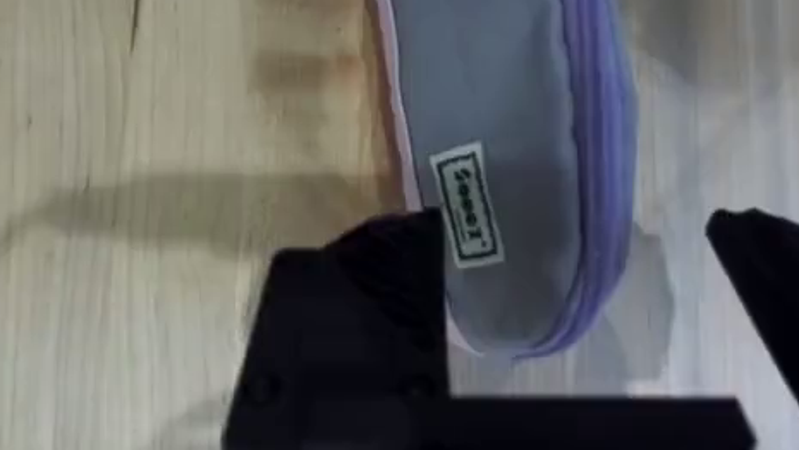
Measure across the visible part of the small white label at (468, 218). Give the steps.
Real size ≈ 4.0 cm
Opposite edges: (454, 147), (478, 265)
Size in the image = √((478 - 454)² + (265 - 147)²) = 120 px
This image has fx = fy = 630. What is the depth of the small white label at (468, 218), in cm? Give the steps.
Depth = focal length · real size / size in the image = 630 · 4.0 / 120 = 21.0 cm
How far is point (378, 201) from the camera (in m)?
0.260
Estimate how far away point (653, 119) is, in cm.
29.1
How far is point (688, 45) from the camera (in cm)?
30.0
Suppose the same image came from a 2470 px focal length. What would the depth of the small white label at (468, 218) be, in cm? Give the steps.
Depth = focal length · real size / size in the image = 2470 · 4.0 / 120 = 82.3 cm
